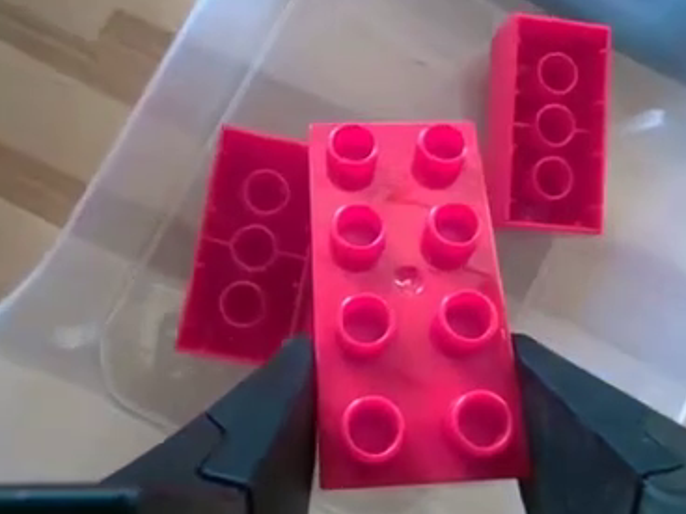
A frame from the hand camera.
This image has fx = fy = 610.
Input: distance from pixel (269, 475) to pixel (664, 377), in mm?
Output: 192
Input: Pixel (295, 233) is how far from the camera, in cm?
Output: 16.8
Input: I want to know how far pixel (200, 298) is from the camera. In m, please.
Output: 0.165
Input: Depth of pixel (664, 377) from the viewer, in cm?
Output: 21.3
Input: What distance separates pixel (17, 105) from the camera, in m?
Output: 0.189
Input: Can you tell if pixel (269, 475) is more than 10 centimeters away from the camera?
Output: no
